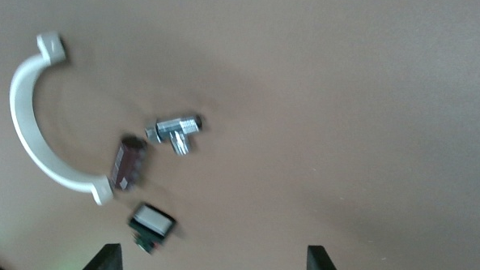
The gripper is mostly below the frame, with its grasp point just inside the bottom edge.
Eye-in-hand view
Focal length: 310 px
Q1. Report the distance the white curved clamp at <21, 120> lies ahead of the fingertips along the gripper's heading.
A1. Roughly 21.9 centimeters.

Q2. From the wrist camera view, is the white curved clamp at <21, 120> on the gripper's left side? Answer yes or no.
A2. yes

